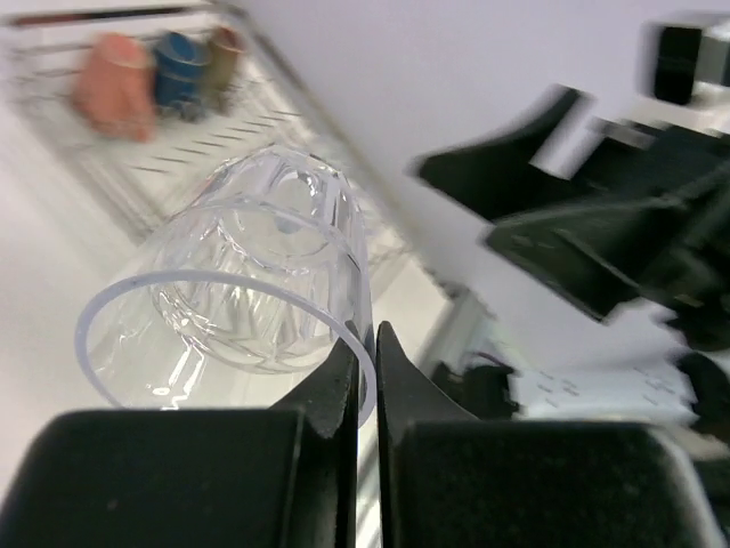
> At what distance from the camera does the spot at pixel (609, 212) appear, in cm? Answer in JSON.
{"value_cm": 19.6}
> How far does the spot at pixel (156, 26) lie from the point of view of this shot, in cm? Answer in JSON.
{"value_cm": 61.9}
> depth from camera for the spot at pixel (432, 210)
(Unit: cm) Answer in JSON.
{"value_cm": 80.9}
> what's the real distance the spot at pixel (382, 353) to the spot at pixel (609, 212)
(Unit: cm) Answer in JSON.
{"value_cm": 13.9}
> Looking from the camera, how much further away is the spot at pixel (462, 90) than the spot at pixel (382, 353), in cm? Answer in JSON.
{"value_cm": 56.5}
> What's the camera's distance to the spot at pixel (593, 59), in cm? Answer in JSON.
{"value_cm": 58.6}
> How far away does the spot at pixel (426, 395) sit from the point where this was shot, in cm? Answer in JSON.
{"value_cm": 8.6}
